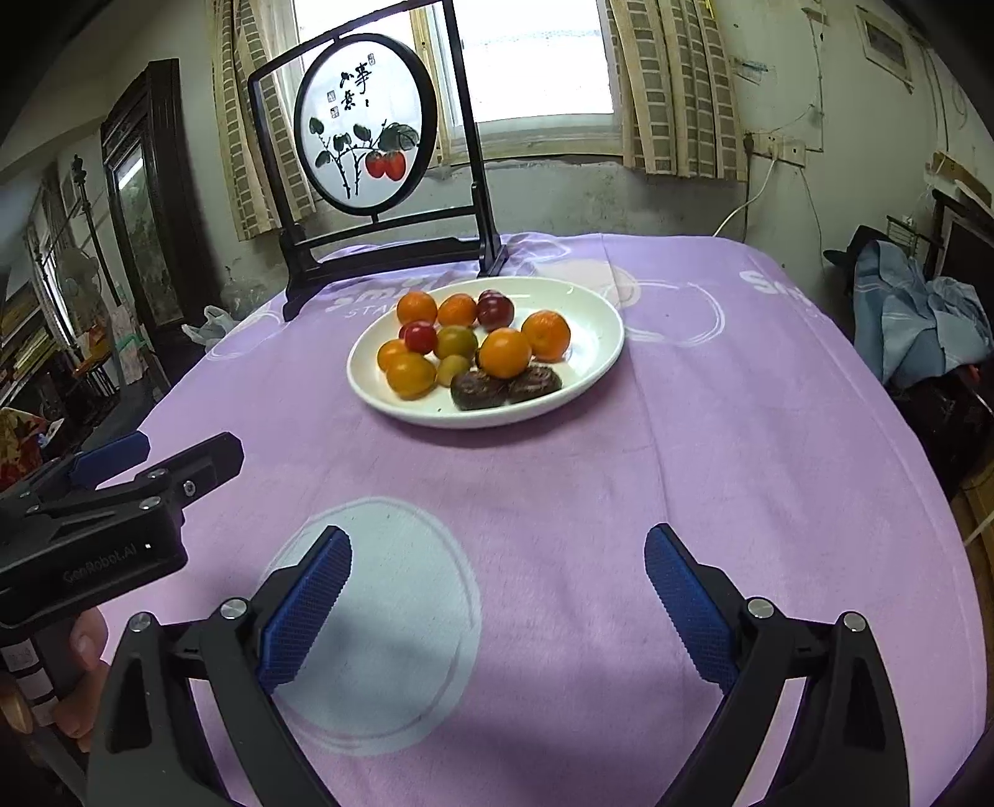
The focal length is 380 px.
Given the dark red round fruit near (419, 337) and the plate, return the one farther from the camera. The plate, it's more distant.
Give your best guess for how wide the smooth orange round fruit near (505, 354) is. Just about 3.6 cm.
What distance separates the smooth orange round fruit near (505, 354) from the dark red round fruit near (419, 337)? 8.5 cm
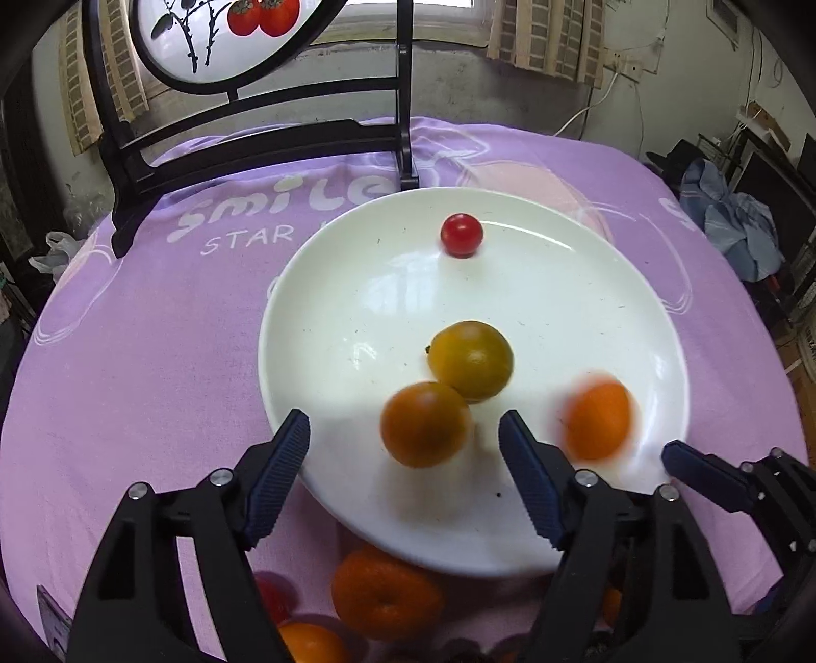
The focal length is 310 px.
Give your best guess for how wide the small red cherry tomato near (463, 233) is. Just about 3.0 cm.
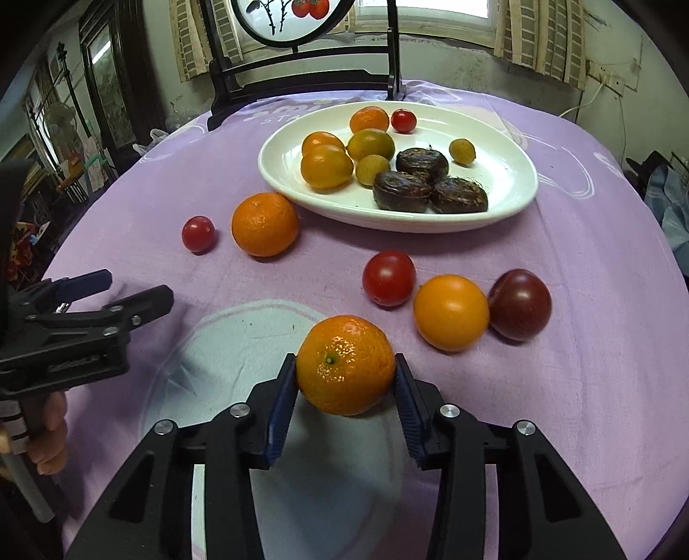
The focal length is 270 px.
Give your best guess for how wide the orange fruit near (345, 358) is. Just about 4.0 cm.
